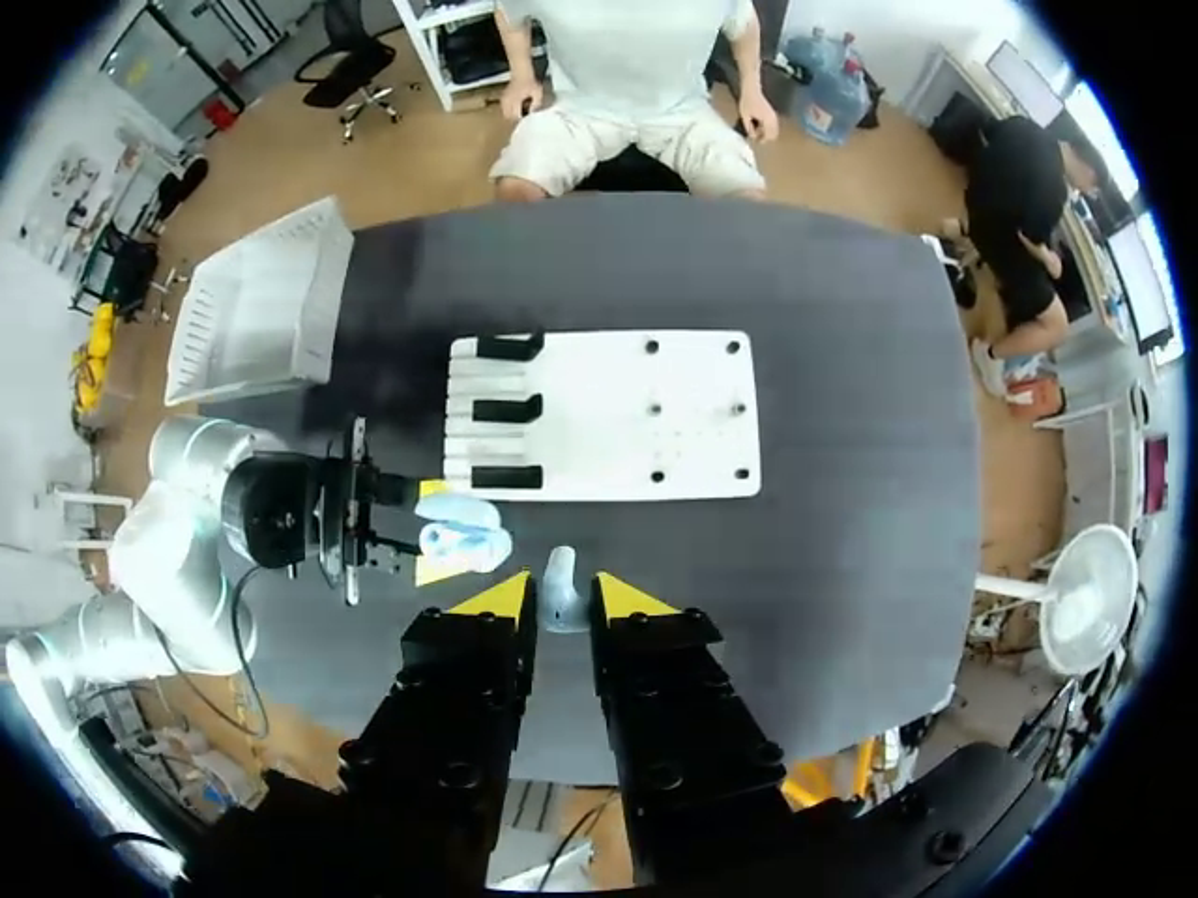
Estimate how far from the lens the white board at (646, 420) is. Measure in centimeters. Roughly 35.6cm.
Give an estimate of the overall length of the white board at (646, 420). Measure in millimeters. Roughly 298mm.
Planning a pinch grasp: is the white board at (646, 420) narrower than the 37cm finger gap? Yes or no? Yes.
